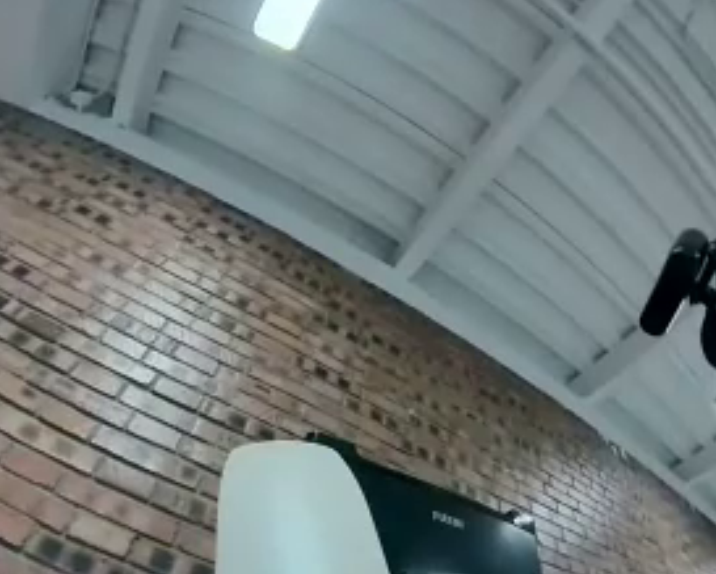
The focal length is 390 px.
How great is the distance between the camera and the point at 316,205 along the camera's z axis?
2.148 m

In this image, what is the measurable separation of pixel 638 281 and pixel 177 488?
2.538 meters

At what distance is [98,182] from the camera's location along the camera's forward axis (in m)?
1.310

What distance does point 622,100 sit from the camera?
5.678ft

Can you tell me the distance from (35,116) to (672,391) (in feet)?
13.462

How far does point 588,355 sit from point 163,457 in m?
2.605

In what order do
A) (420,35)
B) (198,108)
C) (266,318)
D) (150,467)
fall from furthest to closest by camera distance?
(198,108), (420,35), (266,318), (150,467)

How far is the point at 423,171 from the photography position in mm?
2019

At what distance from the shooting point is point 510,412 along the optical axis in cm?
167.2

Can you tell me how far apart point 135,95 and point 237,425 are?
169.3cm

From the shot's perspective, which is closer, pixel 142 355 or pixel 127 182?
pixel 142 355

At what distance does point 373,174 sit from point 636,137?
130.5 cm

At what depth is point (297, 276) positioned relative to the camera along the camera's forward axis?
151.9cm

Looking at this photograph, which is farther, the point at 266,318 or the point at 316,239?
the point at 316,239

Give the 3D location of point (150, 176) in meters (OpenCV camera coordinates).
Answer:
(-0.822, -0.482, 1.518)

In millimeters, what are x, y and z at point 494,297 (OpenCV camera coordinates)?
(797, 44, 2326)

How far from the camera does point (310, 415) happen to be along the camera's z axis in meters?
1.023

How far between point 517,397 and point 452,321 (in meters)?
0.492

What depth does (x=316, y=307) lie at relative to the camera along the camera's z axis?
1.429 metres

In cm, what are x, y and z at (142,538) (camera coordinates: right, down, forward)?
(-38.9, 44.2, 55.1)

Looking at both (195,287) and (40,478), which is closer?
(40,478)

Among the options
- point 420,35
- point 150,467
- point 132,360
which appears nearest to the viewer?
point 150,467

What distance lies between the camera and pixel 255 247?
1516 millimetres
